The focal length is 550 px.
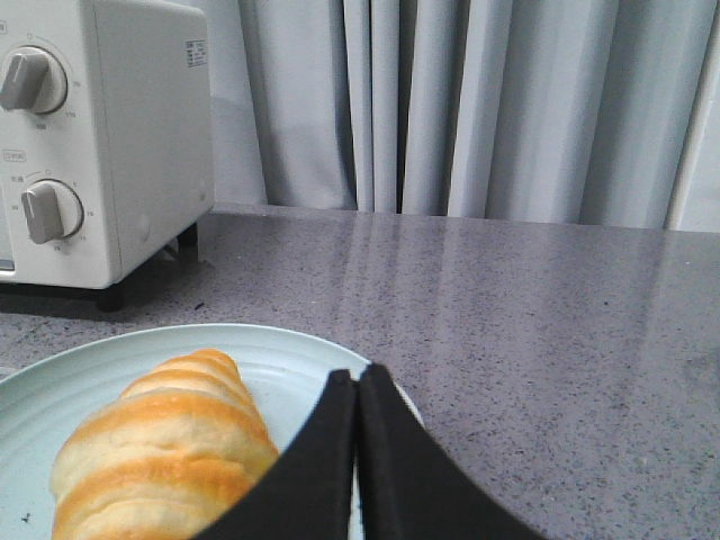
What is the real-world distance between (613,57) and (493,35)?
14.7cm

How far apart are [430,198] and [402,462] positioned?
2.065 feet

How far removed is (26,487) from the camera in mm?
229

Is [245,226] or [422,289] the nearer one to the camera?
[422,289]

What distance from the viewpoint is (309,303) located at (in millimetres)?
417

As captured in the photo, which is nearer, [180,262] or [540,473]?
[540,473]

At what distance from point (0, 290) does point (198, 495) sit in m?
0.31

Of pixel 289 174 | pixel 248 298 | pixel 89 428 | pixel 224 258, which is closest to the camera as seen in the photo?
pixel 89 428

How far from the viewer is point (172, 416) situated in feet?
0.67

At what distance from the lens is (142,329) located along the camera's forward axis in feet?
1.20

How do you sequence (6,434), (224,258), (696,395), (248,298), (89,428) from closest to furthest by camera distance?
(89,428)
(6,434)
(696,395)
(248,298)
(224,258)

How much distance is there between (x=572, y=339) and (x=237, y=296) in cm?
24.6

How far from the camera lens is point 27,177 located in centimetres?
33.3

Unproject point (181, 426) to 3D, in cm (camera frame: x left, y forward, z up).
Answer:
(6.7, 20.2, -6.2)

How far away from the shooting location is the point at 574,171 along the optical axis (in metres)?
0.67

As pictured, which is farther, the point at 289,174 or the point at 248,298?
the point at 289,174

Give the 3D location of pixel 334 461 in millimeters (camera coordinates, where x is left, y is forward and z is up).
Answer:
(4, 78, -29)

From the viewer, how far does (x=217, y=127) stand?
0.65m

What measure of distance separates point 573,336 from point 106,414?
0.988 feet

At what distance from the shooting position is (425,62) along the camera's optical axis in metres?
0.64

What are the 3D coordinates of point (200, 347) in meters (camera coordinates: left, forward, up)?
(0.093, 0.313, -0.050)

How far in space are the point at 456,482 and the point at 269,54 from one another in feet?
2.18

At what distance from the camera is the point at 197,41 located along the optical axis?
0.46 meters
